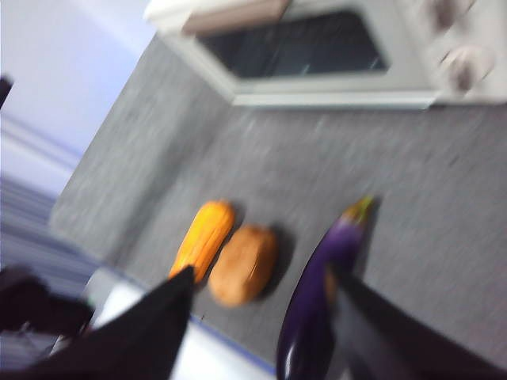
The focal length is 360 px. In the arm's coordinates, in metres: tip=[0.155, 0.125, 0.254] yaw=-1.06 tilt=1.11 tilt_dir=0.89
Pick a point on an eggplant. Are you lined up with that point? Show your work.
Eggplant: pixel (337, 241)
Going straight down, the gripper lands at: (436, 367)
Gap right in the picture ≈ -0.052 m
Gap up in the picture ≈ 0.108 m
Picture right, in the arm's axes = (cos(yaw), sin(yaw)) = (cos(-1.06), sin(-1.06)) = (0.489, -0.872)
Picture up, in the arm's axes = (-sin(yaw), cos(yaw)) = (0.872, 0.489)
Move = gap right × picture right + gap up × picture up = -0.052 × (0.489, -0.872) + 0.108 × (0.872, 0.489) = (0.069, 0.098) m
New position = tip + move = (0.155, 0.125) + (0.069, 0.098) = (0.224, 0.223) m
Distance to move = √(0.069² + 0.098²) = 0.120 m
Lined up (within 0.02 m)? 0.120 ≥ 0.02, so no
